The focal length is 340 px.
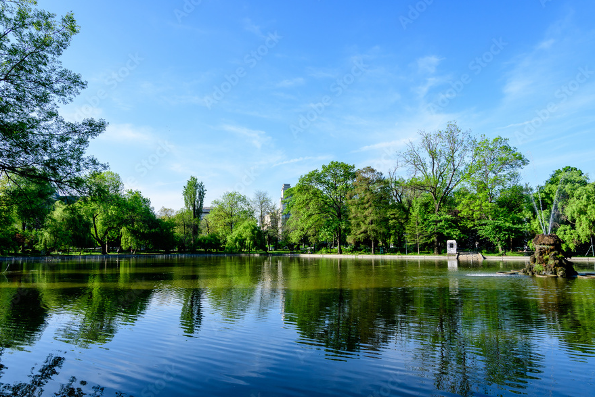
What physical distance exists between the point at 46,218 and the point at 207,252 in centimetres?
5879

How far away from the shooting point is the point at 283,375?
6094 mm

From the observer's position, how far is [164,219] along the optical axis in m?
67.1

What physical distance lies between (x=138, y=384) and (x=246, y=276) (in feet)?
57.2

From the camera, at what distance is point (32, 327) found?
9.28 m

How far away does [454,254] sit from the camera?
41260mm

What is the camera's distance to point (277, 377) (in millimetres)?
6031

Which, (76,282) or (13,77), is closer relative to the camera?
(13,77)

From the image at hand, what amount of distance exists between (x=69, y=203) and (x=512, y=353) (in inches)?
437

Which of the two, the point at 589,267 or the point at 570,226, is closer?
the point at 589,267

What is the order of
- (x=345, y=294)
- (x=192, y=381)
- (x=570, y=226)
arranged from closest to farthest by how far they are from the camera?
1. (x=192, y=381)
2. (x=345, y=294)
3. (x=570, y=226)

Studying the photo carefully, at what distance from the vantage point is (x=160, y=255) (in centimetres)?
5579

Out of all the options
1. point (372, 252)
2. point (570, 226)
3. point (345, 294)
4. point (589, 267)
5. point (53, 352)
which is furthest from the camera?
point (372, 252)

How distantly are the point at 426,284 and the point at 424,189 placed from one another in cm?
3109

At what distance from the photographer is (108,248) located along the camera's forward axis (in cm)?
6301

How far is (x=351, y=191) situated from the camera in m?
50.9

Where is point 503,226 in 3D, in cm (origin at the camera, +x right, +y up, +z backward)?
(2380, -334, -4045)

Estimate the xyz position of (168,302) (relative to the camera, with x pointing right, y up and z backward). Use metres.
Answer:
(-5.13, -4.15, -13.22)

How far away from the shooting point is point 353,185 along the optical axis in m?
51.4

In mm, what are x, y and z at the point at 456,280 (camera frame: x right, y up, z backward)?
(8952, -4653, -19567)

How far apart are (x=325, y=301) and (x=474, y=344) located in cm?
627

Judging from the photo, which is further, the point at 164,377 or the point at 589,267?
the point at 589,267

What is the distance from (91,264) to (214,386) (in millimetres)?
37336
